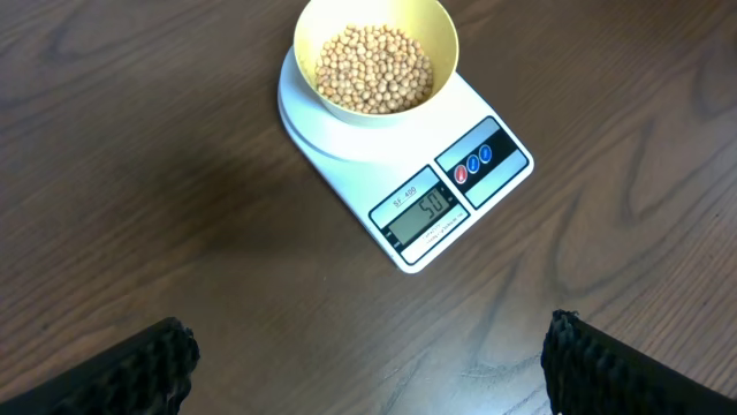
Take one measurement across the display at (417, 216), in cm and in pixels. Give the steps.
Physical size ≈ 5.0 cm
Edge pixels: (396, 235), (442, 197)
Size in the image = √((442 - 396)² + (235 - 197)²) = 60 px
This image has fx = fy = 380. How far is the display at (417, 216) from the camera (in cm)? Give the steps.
Distance = focal length × physical size / size in the image = 380 × 5.0 / 60 = 31.7 cm
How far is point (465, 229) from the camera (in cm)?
32.0
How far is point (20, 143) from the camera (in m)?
0.33
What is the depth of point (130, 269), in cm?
30.2
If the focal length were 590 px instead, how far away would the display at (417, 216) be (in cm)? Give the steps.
Distance = focal length × physical size / size in the image = 590 × 5.0 / 60 = 49.2 cm
